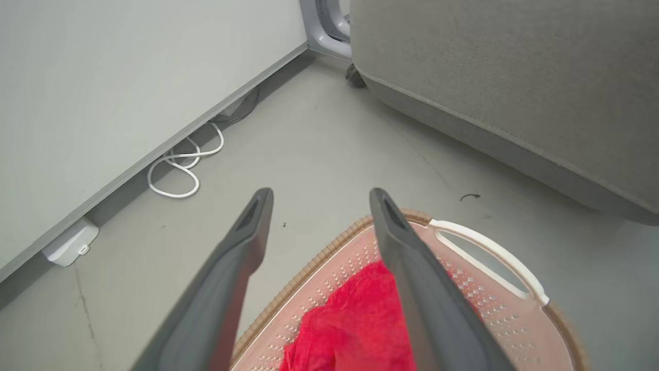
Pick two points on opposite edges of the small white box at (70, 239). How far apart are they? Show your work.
Real size ≈ 5.5 cm
Opposite edges: (64, 232), (81, 254)
Size in the image = sqrt((81 - 64)^2 + (254 - 232)^2) = 28 px
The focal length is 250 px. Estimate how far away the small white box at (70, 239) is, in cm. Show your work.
Distance from the camera = focal length * real size / size in the image = 250 * 5.5 / 28 = 49.1 cm
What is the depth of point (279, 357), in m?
0.297
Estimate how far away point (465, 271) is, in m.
0.259
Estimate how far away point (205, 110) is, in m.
0.547
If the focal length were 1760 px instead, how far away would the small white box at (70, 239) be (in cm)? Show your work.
Distance from the camera = focal length * real size / size in the image = 1760 * 5.5 / 28 = 345.7 cm
